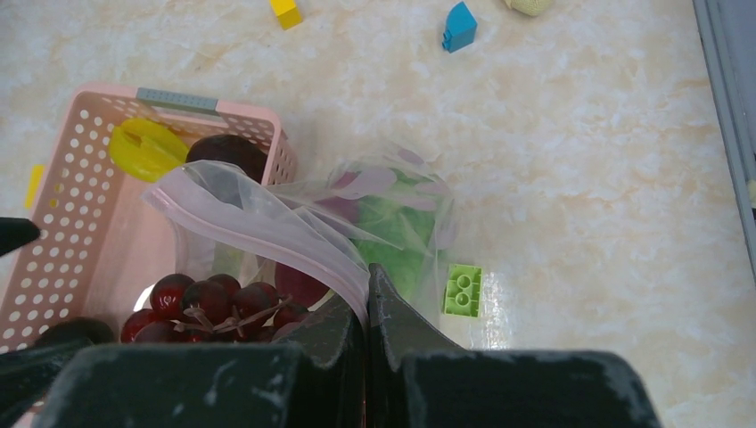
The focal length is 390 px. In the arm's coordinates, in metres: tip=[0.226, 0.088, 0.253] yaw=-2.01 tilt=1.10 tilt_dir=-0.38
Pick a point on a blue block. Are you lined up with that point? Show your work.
Blue block: pixel (459, 25)
Spot straight below the gripper: (396, 293)
Offset right in the image ≈ 0.067 m
Offset up in the image ≈ 0.268 m
Image right, in the arm's axes = (cos(yaw), sin(yaw)) = (cos(-2.01), sin(-2.01)) = (-0.425, -0.905)
Image up, in the arm's axes = (-sin(yaw), cos(yaw)) = (0.905, -0.425)
Move = offset right × image right + offset up × image up = 0.067 × (-0.425, -0.905) + 0.268 × (0.905, -0.425) = (0.214, -0.175) m
Goal = tip + move = (0.226, 0.088) + (0.214, -0.175) = (0.440, -0.087) m
Length of the move = √(0.214² + (-0.175)²) = 0.276 m
Lined up (within 0.02 m)? 0.276 ≥ 0.02, so no
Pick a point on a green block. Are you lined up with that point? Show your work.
Green block: pixel (462, 290)
Spot straight below the gripper: (396, 293)
Offset right in the image ≈ 0.062 m
Offset up in the image ≈ 0.003 m
Image right, in the arm's axes = (cos(yaw), sin(yaw)) = (cos(-2.01), sin(-2.01)) = (-0.425, -0.905)
Image up, in the arm's axes = (-sin(yaw), cos(yaw)) = (0.905, -0.425)
Move = offset right × image right + offset up × image up = 0.062 × (-0.425, -0.905) + 0.003 × (0.905, -0.425) = (-0.024, -0.057) m
Goal = tip + move = (0.226, 0.088) + (-0.024, -0.057) = (0.202, 0.031) m
Length of the move = √((-0.024)² + (-0.057)²) = 0.062 m
Lined up (within 0.02 m)? 0.062 ≥ 0.02, so no
